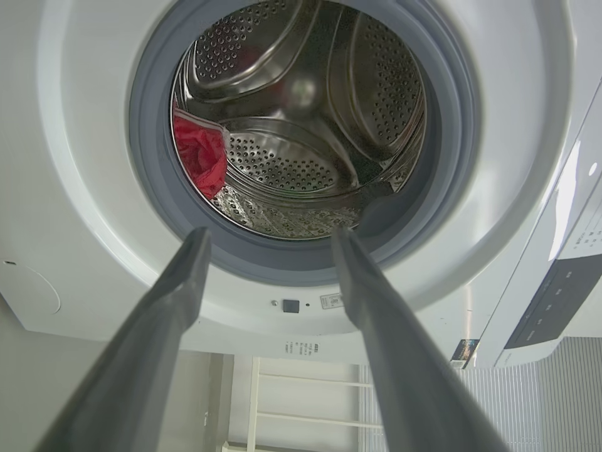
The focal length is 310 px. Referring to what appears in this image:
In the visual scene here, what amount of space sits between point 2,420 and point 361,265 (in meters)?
0.709

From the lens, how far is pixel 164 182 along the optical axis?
0.337 meters

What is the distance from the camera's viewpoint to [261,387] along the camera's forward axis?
204.1 centimetres

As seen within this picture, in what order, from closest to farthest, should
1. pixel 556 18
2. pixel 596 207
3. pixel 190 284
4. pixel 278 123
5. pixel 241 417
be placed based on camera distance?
pixel 190 284 → pixel 556 18 → pixel 596 207 → pixel 278 123 → pixel 241 417

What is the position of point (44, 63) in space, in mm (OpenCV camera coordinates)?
(-238, -151, 256)

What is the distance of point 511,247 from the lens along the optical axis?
341 millimetres

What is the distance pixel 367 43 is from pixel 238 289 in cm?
50.7

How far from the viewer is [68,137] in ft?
1.008

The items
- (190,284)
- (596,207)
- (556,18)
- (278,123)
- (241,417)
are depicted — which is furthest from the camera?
(241,417)

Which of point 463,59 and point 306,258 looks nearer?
point 463,59

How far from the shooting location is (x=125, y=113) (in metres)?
0.297

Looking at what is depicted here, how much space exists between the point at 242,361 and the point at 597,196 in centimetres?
202.0

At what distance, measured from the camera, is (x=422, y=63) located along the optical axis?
262mm

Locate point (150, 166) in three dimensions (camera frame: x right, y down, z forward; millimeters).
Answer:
(-164, -65, 324)

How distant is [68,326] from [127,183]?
0.985 ft

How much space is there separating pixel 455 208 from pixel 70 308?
0.539 m

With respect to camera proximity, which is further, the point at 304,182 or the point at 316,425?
the point at 316,425

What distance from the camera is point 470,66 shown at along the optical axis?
267mm

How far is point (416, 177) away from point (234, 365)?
197.5 centimetres

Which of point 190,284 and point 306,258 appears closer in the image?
point 190,284

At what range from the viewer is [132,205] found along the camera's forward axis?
1.160 feet

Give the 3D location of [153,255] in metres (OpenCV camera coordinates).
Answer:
(-0.193, 0.040, 0.393)

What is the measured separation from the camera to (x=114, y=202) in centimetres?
35.1
